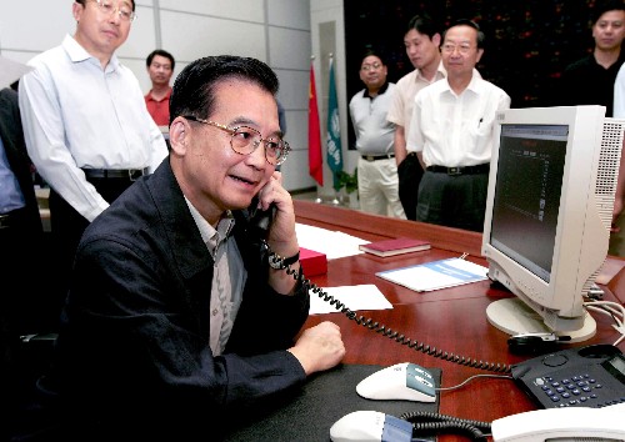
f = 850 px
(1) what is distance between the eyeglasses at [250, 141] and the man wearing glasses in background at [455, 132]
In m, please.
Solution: approx. 1.95 m
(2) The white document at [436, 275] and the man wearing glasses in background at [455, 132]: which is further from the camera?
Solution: the man wearing glasses in background
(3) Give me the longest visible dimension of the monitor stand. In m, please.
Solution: approx. 0.23 m
